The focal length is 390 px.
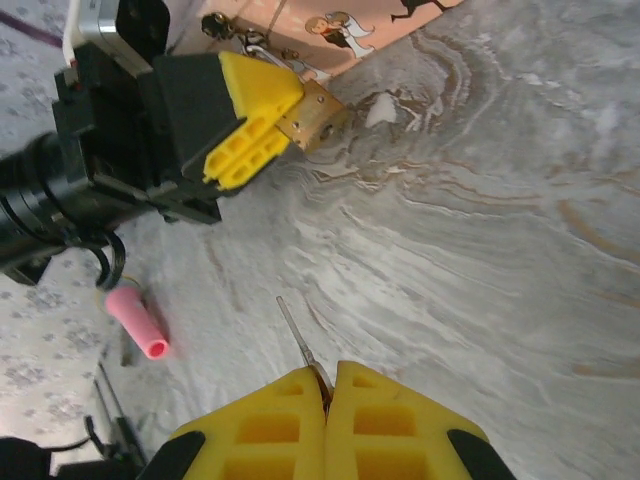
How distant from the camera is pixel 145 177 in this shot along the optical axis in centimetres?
18.2

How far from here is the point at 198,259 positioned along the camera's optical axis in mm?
368

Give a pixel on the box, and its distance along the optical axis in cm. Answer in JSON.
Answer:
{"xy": [345, 25], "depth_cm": 19.8}

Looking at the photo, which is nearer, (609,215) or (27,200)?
(609,215)

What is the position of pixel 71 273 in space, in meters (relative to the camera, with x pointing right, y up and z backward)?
(-0.392, -0.052, -0.607)

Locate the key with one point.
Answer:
(296,338)

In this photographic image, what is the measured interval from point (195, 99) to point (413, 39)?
0.359ft

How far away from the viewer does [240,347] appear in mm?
268

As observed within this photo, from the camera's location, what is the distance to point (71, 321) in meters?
0.612

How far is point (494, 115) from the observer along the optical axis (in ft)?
0.483

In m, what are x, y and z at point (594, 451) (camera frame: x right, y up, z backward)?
(0.073, -0.056, -0.103)

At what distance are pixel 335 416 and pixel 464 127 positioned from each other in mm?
130

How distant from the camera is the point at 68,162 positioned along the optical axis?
15.7 cm

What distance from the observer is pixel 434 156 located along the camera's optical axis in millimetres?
167

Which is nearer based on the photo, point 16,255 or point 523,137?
point 523,137

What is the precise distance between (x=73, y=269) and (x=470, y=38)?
2.126 feet

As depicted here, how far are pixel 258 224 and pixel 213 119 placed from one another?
0.118 meters

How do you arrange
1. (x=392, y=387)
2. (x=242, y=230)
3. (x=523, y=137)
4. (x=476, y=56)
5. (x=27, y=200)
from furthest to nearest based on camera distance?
(x=242, y=230), (x=27, y=200), (x=476, y=56), (x=523, y=137), (x=392, y=387)

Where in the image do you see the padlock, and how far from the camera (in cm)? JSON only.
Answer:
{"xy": [312, 115], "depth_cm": 18.8}

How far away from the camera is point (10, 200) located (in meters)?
0.187
